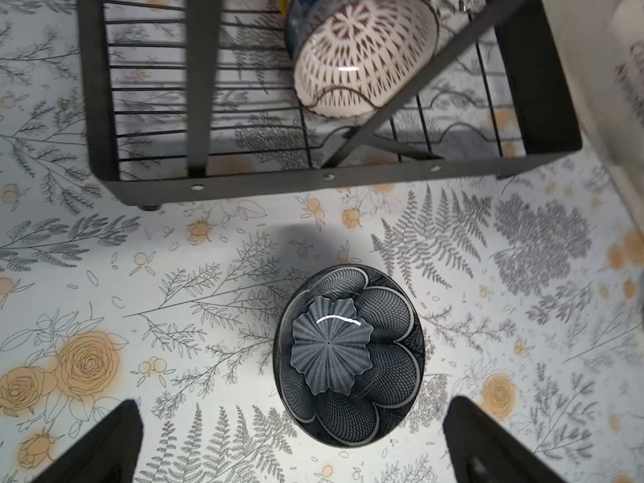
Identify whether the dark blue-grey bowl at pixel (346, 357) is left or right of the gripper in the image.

Looks like right.

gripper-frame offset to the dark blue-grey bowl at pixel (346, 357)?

Shift 0.046m to the right, 0.114m down and 0.125m forward.

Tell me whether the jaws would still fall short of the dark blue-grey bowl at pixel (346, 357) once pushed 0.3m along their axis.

Nope

